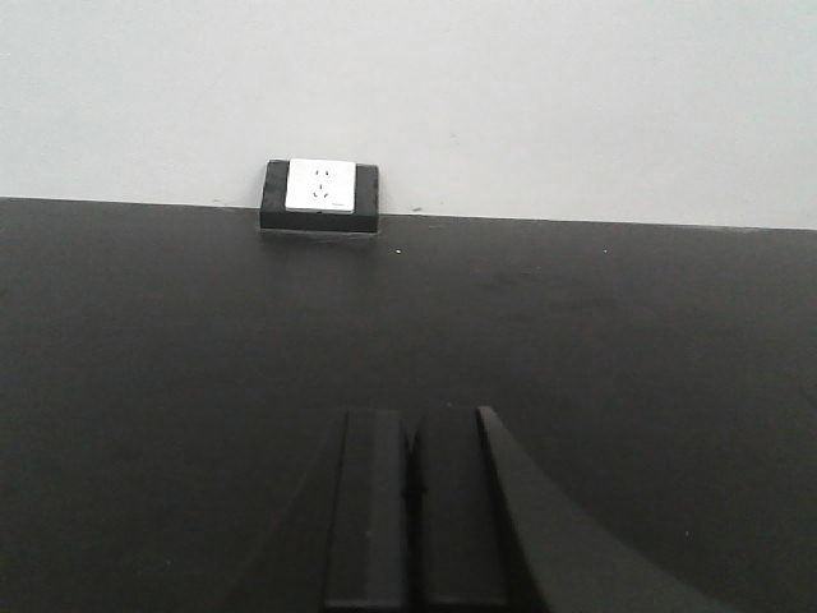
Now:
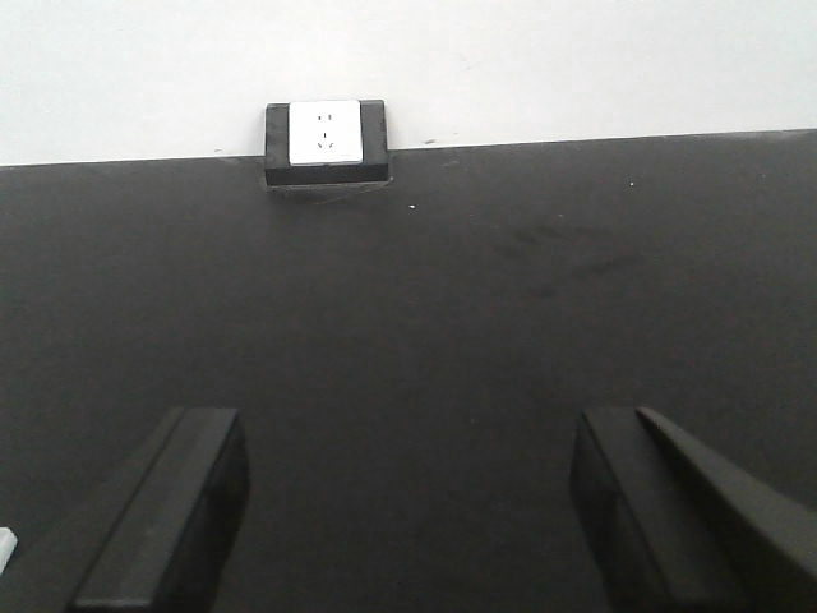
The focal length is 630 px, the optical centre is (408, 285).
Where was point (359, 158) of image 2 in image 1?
[351, 209]
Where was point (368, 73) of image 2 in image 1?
[366, 139]
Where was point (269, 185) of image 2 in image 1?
[263, 228]
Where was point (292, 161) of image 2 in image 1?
[288, 206]
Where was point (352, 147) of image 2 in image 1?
[345, 199]
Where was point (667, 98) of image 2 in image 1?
[637, 188]
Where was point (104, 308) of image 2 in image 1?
[85, 299]
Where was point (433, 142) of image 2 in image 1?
[420, 210]
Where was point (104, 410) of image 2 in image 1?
[70, 372]
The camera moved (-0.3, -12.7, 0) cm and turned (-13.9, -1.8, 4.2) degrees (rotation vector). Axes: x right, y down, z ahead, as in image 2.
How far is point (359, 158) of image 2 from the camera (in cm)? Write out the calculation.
Match in image 1: (351, 209)
Lens distortion: small
Corrected for the turn = (351, 209) rotated by (13.9, 1.8, -4.2) degrees = (357, 51)
Shift in y = 51 - 158 = -107 px
Pixels from centre = 51 - 285 = -234 px
Depth = (focal length × move down - pixels from centre × move ahead) / shift = (630 × (-12.7) - (-234) × 0) / (-107) = (-8001 - 0) / (-107) = -8001 / (-107) = 74.8 cm
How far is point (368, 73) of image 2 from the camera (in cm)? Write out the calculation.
Match in image 1: (366, 139)
Lens distortion: small
Corrected for the turn = (366, 139) rotated by (13.9, 1.8, -4.2) degrees = (365, -31)
Shift in y = -31 - 73 = -104 px
Pixels from centre = -31 - 285 = -316 px
Depth = (focal length × move down - pixels from centre × move ahead) / shift = (630 × (-12.7) - (-316) × 0) / (-104) = (-8001 - 0) / (-104) = -8001 / (-104) = 76.9 cm
